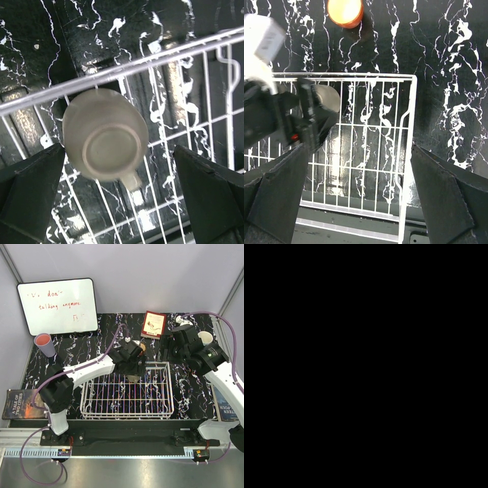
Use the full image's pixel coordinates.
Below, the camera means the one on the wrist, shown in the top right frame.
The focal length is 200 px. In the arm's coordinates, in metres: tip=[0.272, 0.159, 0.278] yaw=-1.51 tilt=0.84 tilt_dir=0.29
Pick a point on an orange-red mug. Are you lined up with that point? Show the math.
Orange-red mug: at (345, 11)
Spot straight below the gripper: (392, 126)
Error right in the picture: about -0.077 m
Error up in the picture: about 0.208 m
Picture right, in the arm's axes = (cos(yaw), sin(yaw)) = (cos(-1.51), sin(-1.51)) = (0.061, -0.998)
Picture up, in the arm's axes = (-sin(yaw), cos(yaw)) = (0.998, 0.061)
Move = error right * picture right + error up * picture up = -0.077 * (0.061, -0.998) + 0.208 * (0.998, 0.061) = (0.203, 0.090) m
Goal = tip + move = (0.272, 0.159) + (0.203, 0.090) = (0.475, 0.249) m
Length of the move = sqrt(0.203^2 + 0.090^2) = 0.222 m
Lined up (within 0.02 m)? 0.222 >= 0.02, so no
